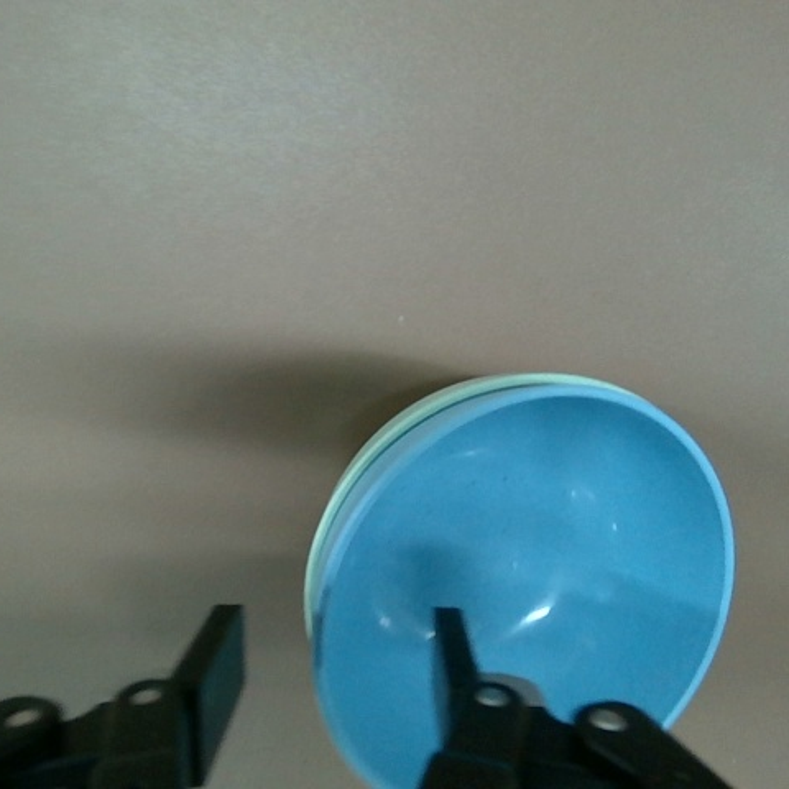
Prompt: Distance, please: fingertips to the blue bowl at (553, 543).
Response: Around 0.085 m, I'd say.

